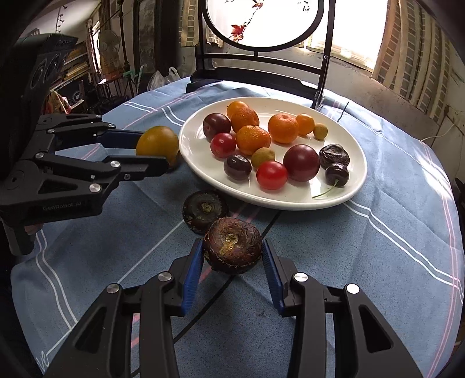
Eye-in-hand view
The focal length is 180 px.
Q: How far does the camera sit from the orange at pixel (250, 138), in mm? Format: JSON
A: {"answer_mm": 201}
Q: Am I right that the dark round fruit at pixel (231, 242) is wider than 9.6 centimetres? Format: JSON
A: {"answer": false}
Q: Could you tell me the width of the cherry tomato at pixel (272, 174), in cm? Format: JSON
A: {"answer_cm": 3.1}
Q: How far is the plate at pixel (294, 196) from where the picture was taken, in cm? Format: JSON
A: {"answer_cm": 17.9}
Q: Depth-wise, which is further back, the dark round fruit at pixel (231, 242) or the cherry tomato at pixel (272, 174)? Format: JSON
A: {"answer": "cherry tomato"}
